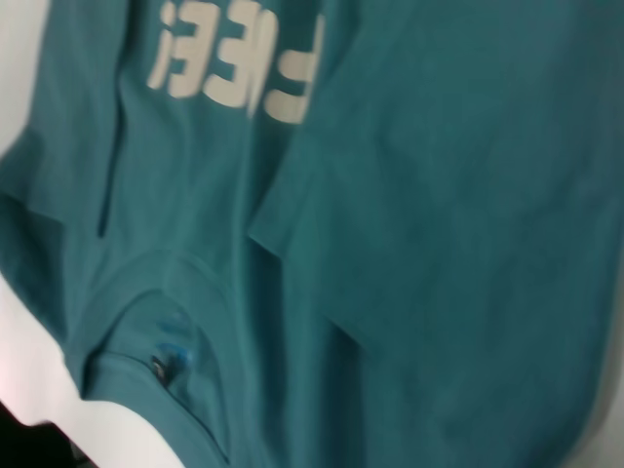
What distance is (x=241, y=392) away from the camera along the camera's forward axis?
28.9cm

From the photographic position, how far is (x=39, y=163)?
460 millimetres

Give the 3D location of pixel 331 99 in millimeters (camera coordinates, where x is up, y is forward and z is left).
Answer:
(59, 256, -6)

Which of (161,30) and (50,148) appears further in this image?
(50,148)

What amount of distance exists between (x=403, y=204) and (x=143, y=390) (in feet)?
0.698

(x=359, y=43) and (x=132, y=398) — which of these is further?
(x=132, y=398)

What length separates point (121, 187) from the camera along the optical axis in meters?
0.387

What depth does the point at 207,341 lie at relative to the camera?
12.35 inches

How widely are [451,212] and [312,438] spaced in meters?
0.114

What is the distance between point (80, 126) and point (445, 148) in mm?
299

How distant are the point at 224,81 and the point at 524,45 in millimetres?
168

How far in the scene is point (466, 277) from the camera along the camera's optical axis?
212 mm

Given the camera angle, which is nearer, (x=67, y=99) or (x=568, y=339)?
(x=568, y=339)

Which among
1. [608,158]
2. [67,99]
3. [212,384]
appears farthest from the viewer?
[67,99]

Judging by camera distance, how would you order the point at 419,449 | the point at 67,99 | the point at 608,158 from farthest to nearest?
the point at 67,99
the point at 419,449
the point at 608,158

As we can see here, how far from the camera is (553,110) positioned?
0.637ft

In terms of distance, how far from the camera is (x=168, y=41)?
0.363 meters

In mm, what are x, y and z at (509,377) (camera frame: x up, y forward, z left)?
(-47, 200, -64)

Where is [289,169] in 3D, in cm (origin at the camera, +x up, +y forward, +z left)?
(3.1, 26.9, 1.3)

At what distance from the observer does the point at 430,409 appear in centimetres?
22.0

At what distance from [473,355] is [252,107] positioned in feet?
0.505

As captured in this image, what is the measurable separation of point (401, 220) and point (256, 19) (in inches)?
5.27

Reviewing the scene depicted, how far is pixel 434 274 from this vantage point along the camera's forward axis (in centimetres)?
22.1
